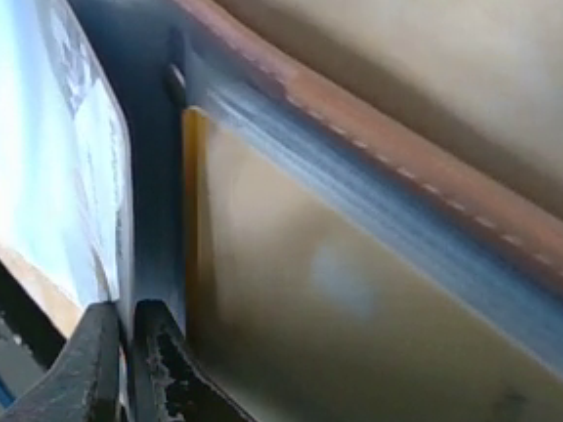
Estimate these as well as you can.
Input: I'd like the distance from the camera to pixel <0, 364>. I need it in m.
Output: roughly 0.315 m
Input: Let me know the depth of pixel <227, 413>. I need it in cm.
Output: roughly 9.5 cm
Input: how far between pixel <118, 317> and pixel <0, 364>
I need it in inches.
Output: roughly 8.1 in
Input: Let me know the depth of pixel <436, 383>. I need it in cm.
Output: roughly 10.5 cm
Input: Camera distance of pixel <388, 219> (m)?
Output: roughly 0.095 m
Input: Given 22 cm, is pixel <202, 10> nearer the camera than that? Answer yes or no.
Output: yes
